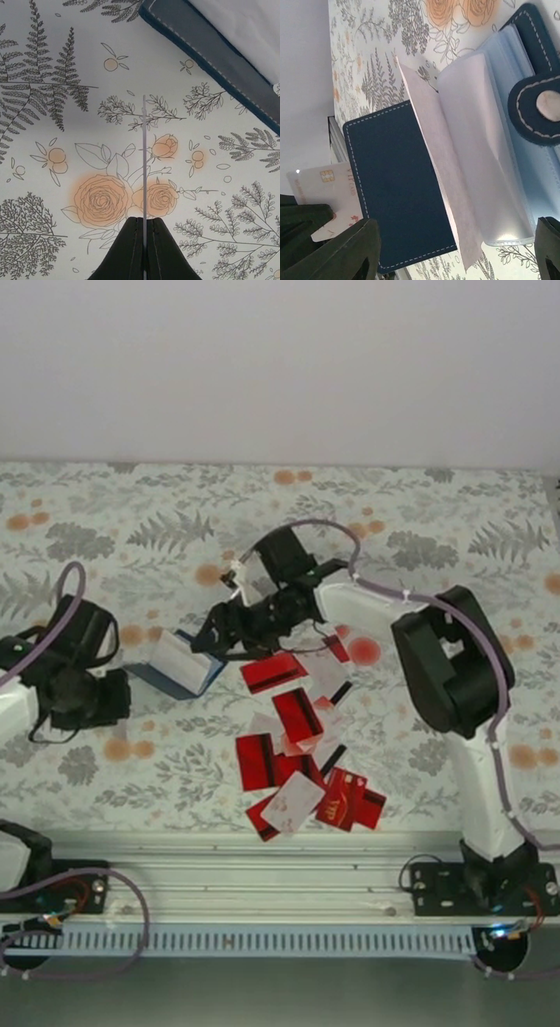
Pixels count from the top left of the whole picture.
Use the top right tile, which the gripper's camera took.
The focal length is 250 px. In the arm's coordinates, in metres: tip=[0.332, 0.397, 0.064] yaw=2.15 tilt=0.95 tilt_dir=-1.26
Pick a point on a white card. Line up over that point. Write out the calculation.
White card: at (326, 186)
Going straight down, the gripper lands at: (513, 208)
Gap right in the picture ≈ -0.143 m
Gap up in the picture ≈ -0.023 m (measured parallel to the ground, though from here the point appears above the landing spot)
Picture right, in the arm's axes = (cos(yaw), sin(yaw)) = (cos(2.15), sin(2.15)) = (-0.547, 0.837)
Picture up, in the arm's axes = (-sin(yaw), cos(yaw)) = (-0.837, -0.547)
Move = gap right × picture right + gap up × picture up = -0.143 × (-0.547, 0.837) + (-0.023) × (-0.837, -0.547) = (0.097, -0.107) m
New position = tip + move = (0.332, 0.397) + (0.097, -0.107) = (0.429, 0.290) m
Length of the move = √(0.097² + (-0.107)²) = 0.144 m
Lined up already (within 0.02 m)? 0.144 ≥ 0.02, so no
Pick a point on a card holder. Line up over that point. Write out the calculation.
Card holder: at (393, 175)
Going straight down, the gripper lands at: (513, 208)
Gap right in the picture ≈ -0.082 m
Gap up in the picture ≈ -0.003 m
Picture right, in the arm's axes = (cos(yaw), sin(yaw)) = (cos(2.15), sin(2.15)) = (-0.547, 0.837)
Picture up, in the arm's axes = (-sin(yaw), cos(yaw)) = (-0.837, -0.547)
Move = gap right × picture right + gap up × picture up = -0.082 × (-0.547, 0.837) + (-0.003) × (-0.837, -0.547) = (0.047, -0.067) m
New position = tip + move = (0.332, 0.397) + (0.047, -0.067) = (0.379, 0.330) m
Length of the move = √(0.047² + (-0.067)²) = 0.082 m
Lined up already (within 0.02 m)? 0.082 ≥ 0.02, so no
